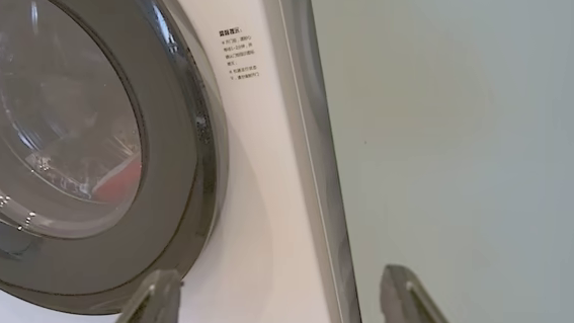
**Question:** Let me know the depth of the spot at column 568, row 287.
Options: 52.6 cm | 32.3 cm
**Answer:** 52.6 cm

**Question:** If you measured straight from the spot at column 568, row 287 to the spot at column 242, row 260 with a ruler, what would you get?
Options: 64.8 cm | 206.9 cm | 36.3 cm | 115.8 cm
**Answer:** 36.3 cm

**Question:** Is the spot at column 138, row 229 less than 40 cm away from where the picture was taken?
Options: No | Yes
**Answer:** No

